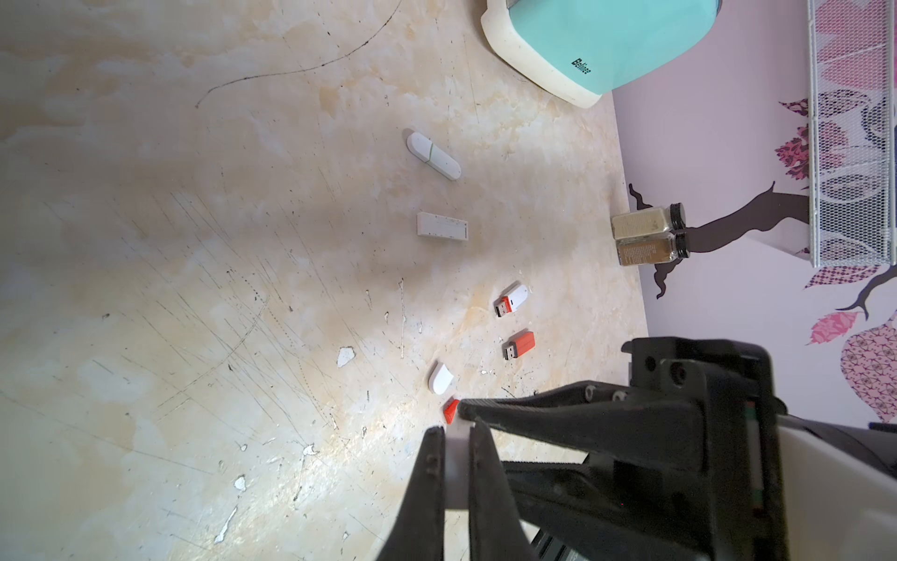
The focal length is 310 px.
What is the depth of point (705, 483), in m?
0.099
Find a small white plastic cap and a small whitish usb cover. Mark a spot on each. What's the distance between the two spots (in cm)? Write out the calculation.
Small white plastic cap: at (440, 378), depth: about 26.2 cm
Small whitish usb cover: at (422, 147), depth: about 26.7 cm
Difference across the image: about 18.4 cm
Depth difference = 26.7 - 26.2 = 0.5 cm
Total distance = sqrt(difference across the image^2 + depth difference^2) = sqrt(18.4^2 + 0.5^2) = 18.4 cm
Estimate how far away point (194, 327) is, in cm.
15.9
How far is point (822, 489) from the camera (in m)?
0.087
